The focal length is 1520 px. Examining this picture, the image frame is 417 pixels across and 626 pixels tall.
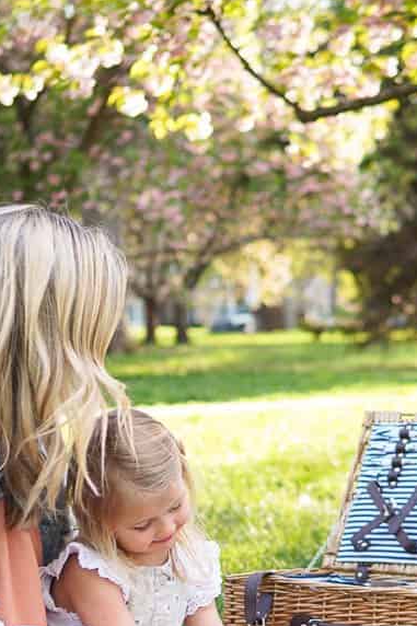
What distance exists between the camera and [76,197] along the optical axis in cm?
1436

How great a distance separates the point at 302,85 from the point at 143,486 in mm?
5111

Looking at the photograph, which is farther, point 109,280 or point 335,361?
point 335,361

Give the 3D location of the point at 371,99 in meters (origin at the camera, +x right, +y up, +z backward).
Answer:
(0.72, 0.94, -6.77)

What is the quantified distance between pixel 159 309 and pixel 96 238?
32.7 metres

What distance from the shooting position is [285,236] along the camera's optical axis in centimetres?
2053

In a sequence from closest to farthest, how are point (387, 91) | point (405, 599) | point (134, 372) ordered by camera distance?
point (405, 599)
point (387, 91)
point (134, 372)

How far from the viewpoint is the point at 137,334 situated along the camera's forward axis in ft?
119

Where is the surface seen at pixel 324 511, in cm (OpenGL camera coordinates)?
(49, -84, -637)

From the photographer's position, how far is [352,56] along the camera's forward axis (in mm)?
7792

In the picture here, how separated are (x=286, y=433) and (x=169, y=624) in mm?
5812

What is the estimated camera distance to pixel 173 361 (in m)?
21.4

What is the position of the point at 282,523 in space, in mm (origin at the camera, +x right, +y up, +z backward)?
(300, -850, -6090)

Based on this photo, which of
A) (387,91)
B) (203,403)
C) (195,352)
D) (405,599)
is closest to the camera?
(405,599)

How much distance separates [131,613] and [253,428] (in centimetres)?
627

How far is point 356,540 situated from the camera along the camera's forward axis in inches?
171

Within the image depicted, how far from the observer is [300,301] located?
4543cm

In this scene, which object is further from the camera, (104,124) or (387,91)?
(104,124)

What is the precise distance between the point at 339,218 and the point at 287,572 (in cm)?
1490

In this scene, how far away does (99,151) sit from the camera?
1415 centimetres

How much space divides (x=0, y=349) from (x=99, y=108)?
11169mm

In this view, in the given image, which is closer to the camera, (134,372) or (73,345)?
(73,345)

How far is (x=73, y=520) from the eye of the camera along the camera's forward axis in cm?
313
